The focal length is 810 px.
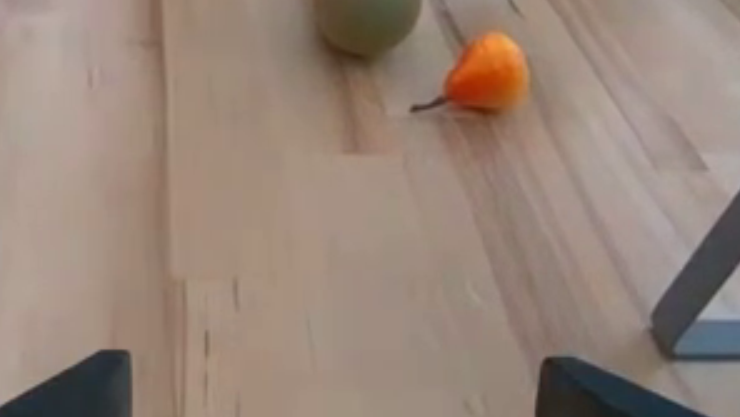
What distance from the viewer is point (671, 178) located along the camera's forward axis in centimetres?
35.6

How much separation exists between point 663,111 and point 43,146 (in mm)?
274

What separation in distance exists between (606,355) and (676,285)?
0.103ft

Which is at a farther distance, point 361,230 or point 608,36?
point 608,36

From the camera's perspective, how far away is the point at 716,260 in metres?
0.256

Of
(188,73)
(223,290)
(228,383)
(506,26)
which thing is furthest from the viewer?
(506,26)

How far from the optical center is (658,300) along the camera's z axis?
0.983 ft

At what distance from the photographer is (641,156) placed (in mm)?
364

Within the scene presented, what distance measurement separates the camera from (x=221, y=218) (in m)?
0.287

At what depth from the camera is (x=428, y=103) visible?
36.3cm

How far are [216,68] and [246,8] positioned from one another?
5.4 centimetres

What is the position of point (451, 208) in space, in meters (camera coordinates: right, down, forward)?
(0.029, 0.000, 0.315)

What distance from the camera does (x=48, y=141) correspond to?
0.299 metres

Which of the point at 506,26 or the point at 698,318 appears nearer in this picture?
the point at 698,318

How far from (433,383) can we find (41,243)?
135 mm

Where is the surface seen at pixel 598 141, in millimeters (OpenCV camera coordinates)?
(97, -29, 366)

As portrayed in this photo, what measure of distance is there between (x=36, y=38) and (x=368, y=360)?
0.209 metres

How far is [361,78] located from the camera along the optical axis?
0.367 m

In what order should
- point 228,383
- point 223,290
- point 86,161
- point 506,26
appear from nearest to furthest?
point 228,383 → point 223,290 → point 86,161 → point 506,26

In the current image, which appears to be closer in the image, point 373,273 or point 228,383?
point 228,383

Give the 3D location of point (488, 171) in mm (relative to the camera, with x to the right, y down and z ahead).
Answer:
(46, -15, 337)

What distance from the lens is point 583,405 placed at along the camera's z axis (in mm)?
98

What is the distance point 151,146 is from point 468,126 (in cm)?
13.4
